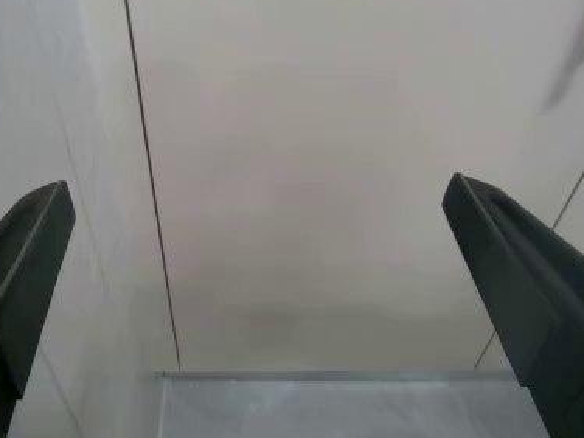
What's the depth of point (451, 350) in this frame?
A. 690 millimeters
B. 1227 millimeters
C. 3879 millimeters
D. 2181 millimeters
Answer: A
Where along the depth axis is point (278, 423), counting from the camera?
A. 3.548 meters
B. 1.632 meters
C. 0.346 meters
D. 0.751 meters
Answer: D
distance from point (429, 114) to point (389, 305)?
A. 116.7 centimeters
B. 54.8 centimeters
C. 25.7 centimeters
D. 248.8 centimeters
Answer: C
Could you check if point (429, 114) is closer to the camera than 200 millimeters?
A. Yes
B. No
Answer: B
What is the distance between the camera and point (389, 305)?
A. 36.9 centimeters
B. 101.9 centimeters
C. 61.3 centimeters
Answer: C
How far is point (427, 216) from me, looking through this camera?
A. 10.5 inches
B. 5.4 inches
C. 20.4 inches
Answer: C
